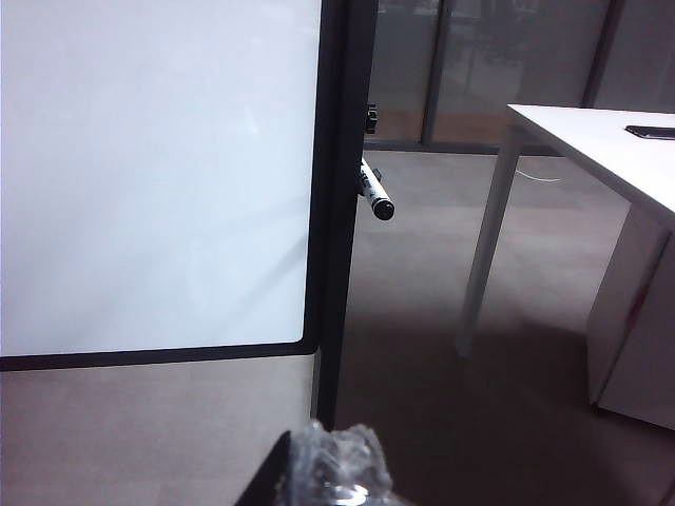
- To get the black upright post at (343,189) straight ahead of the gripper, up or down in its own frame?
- down
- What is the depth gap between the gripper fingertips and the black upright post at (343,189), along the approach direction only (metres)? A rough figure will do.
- 0.29 m
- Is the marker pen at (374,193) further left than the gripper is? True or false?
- false
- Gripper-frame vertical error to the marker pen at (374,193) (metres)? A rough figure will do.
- 0.07 m down
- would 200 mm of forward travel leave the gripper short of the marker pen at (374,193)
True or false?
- true
